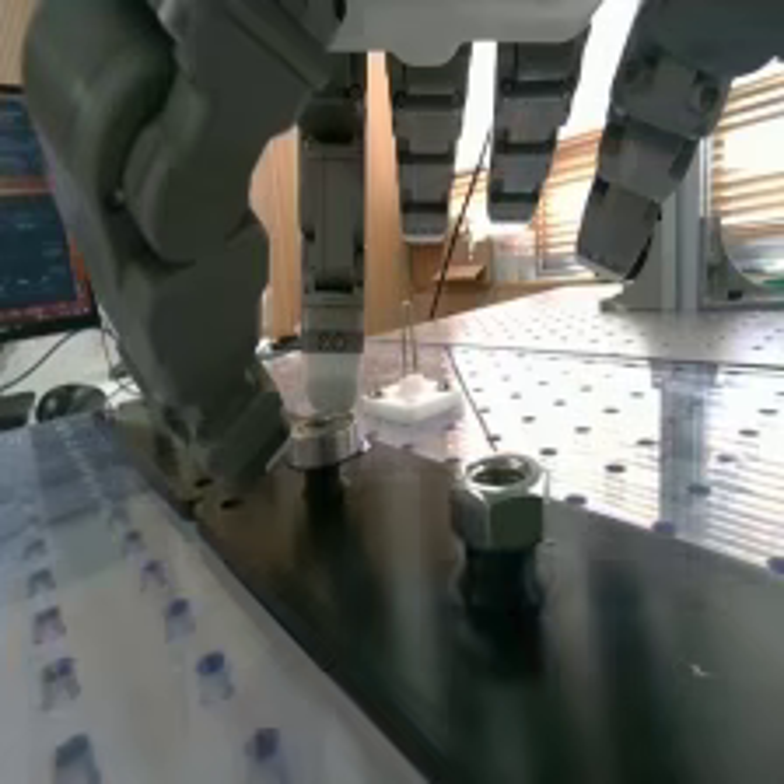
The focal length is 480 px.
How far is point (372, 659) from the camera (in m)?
0.085
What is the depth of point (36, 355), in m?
0.970
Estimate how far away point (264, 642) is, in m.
0.104
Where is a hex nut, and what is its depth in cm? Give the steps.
Location: (495, 498)
Opposite edges: (498, 456), (498, 551)
Apparent span = 551 - 456 = 95 px
Physical span ≈ 1.9 cm
Distance from the camera = focal length · physical span / apparent span = 480 · 1.9 / 95 = 9.6 cm
